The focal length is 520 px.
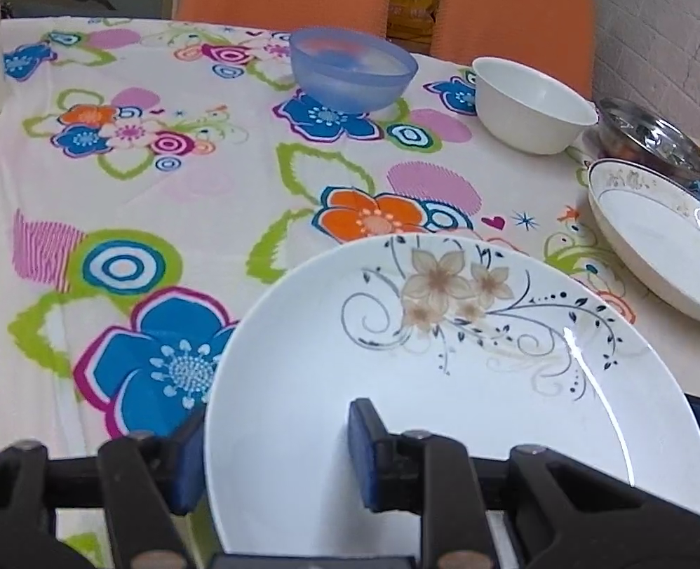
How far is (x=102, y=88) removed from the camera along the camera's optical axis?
0.344m

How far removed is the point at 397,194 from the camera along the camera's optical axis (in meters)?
0.321

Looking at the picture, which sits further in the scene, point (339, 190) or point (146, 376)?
point (339, 190)

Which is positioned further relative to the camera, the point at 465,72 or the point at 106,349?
the point at 465,72

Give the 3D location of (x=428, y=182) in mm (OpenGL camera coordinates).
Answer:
(52, 68, -341)

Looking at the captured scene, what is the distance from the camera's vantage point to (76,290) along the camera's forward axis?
0.210 meters

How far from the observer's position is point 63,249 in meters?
0.225

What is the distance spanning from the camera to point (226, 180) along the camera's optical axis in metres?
0.293

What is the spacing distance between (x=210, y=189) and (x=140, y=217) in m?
0.046

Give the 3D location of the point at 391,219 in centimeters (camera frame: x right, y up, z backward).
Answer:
(2.4, 3.7, -30.0)

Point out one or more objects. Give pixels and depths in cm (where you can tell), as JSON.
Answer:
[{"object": "white bowl", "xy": [531, 111], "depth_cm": 36.8}, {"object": "blue bowl", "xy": [352, 69]}, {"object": "steel bowl", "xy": [657, 146]}]

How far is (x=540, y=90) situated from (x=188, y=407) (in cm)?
42.1

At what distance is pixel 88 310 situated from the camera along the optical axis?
20.5 cm

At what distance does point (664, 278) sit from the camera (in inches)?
10.99

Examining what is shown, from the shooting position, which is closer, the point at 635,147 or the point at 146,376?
the point at 146,376

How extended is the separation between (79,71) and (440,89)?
1.061 feet

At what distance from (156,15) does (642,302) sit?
4.851 ft

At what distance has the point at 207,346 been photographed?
0.209 metres
